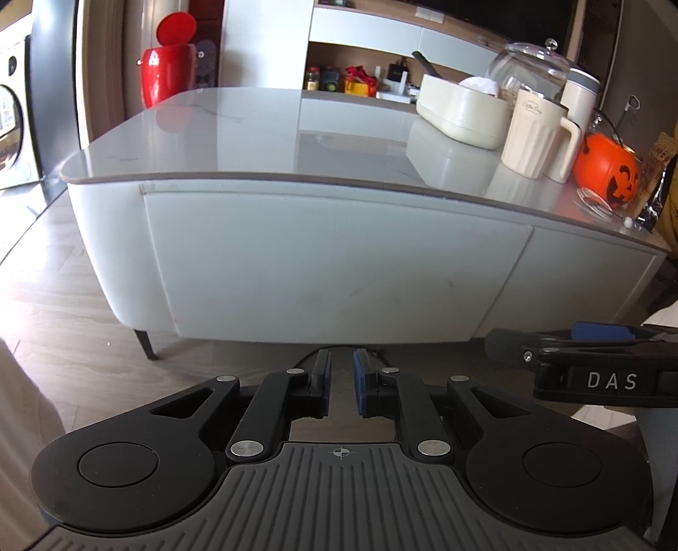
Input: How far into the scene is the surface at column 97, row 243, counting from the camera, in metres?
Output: 0.296m.
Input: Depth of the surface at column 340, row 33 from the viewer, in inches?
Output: 49.1in.
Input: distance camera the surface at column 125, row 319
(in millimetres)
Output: 391mm.
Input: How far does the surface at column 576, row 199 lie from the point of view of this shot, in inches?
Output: 16.3in.
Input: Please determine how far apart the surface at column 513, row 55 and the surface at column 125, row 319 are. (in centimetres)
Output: 88.4cm.
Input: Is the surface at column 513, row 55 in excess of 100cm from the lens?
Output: No.
